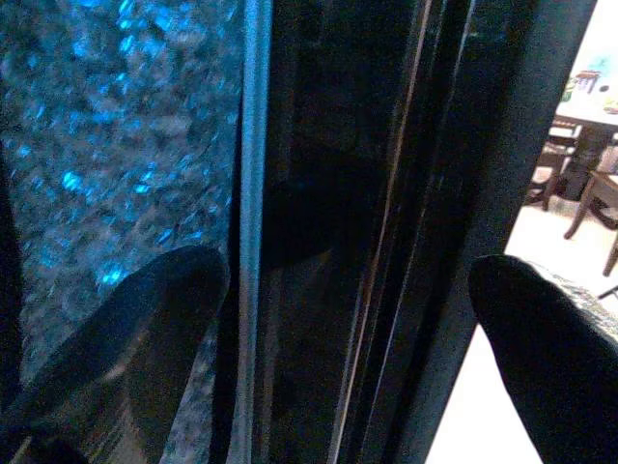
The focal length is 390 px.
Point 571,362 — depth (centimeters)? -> 6.6 cm.
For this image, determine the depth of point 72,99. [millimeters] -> 76 mm.
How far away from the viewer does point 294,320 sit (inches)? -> 4.7 in.
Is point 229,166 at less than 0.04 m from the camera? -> No.
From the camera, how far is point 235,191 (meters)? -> 0.099 m.
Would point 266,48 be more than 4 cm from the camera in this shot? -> Yes.
